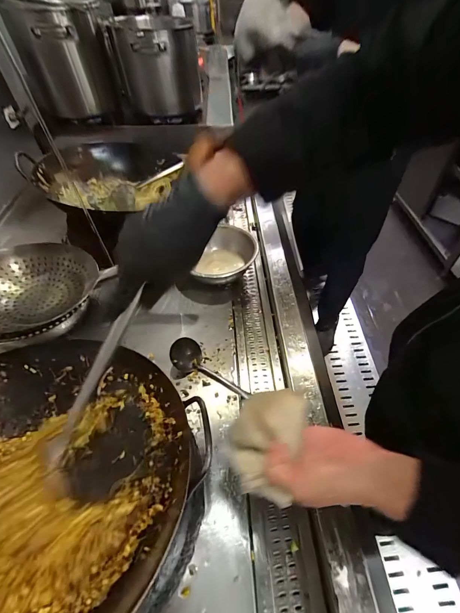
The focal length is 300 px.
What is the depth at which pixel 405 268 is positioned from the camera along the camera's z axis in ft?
6.01

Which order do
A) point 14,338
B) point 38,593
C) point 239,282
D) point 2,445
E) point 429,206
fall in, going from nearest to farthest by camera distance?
point 38,593 < point 2,445 < point 14,338 < point 239,282 < point 429,206

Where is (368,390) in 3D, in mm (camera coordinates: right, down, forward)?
(645, 392, 1300)

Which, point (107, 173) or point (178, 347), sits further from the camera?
point (107, 173)

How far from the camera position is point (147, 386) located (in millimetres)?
467

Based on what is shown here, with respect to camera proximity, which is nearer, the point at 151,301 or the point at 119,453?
the point at 151,301

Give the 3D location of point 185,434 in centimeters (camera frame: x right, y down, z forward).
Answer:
(-5.3, 16.8, 39.1)

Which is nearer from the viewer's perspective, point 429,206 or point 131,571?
point 131,571

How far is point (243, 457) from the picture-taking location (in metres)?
0.32

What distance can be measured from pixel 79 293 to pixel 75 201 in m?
0.32

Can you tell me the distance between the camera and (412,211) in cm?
180.5

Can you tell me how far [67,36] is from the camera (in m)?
0.97

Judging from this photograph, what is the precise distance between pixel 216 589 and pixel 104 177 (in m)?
1.02

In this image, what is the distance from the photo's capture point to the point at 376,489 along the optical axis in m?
0.26

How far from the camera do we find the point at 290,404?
32.6 centimetres

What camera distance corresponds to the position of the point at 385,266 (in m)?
1.85

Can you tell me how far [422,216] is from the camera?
189.6cm

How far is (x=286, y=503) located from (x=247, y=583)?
24.4 cm

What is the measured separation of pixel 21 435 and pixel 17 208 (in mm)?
770

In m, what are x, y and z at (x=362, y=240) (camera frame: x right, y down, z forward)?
(0.514, -0.248, 1.102)

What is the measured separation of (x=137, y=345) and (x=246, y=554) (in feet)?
1.39

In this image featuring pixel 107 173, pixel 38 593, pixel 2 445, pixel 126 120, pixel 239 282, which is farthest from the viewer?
pixel 126 120

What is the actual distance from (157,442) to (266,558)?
0.776 feet
